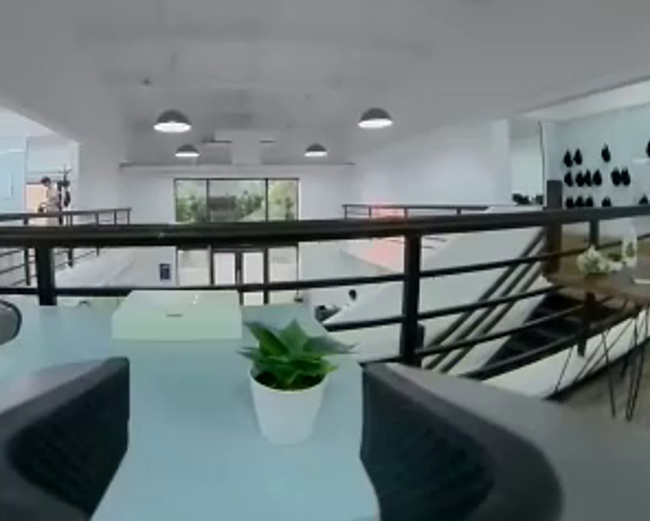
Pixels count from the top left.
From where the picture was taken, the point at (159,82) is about 4.638 meters away.
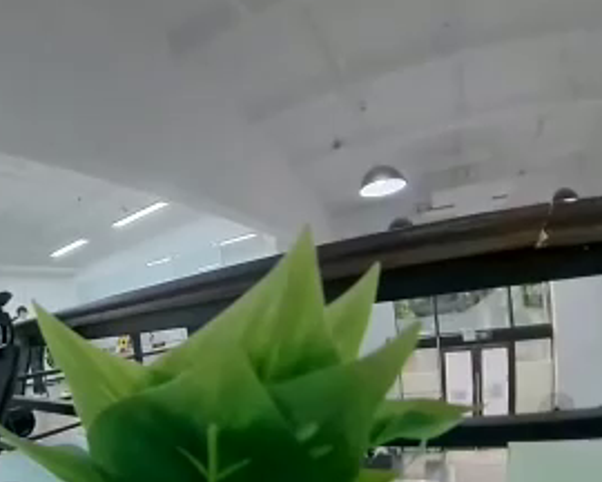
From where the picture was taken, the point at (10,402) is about 0.425 meters away.
